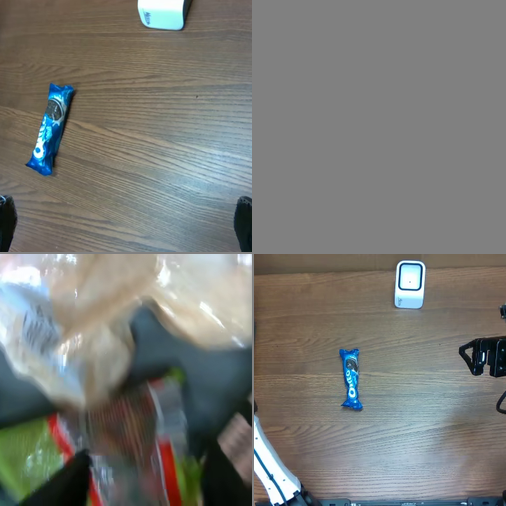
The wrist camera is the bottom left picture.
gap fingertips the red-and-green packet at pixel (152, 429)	5.7 cm
